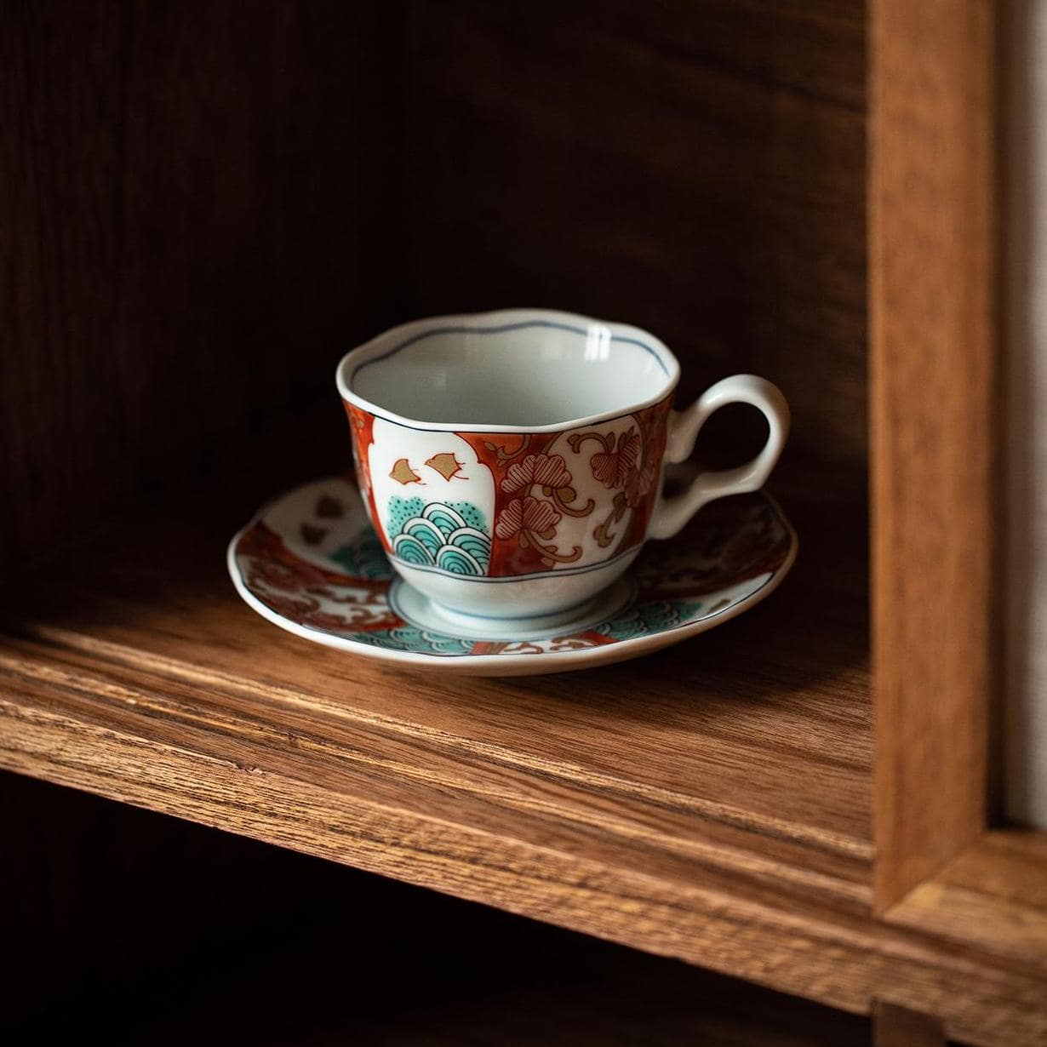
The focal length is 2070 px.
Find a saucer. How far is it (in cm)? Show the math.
Pixel: (403, 627)
Endpoints: (236, 586), (772, 590)
Apparent size = sqrt((772 - 236)**2 + (590 - 586)**2) = 536 px
Physical size ~ 14.0 cm
Depth = focal length * physical size / apparent size = 2070 * 14.0 / 536 = 54.1 cm
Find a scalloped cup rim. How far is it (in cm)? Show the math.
Pixel: (499, 317)
Endpoints: (335, 371), (677, 368)
Apparent size = sqrt((677 - 335)**2 + (371 - 368)**2) = 342 px
Physical size ~ 9.0 cm
Depth = focal length * physical size / apparent size = 2070 * 9.0 / 342 = 54.5 cm
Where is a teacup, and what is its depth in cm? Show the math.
Pixel: (528, 456)
Endpoints: (358, 466), (782, 441)
Apparent size = sqrt((782 - 358)**2 + (466 - 441)**2) = 425 px
Physical size ~ 10.6 cm
Depth = focal length * physical size / apparent size = 2070 * 10.6 / 425 = 51.6 cm
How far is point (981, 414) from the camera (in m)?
0.40
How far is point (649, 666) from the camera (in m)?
0.51
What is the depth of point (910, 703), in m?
0.41
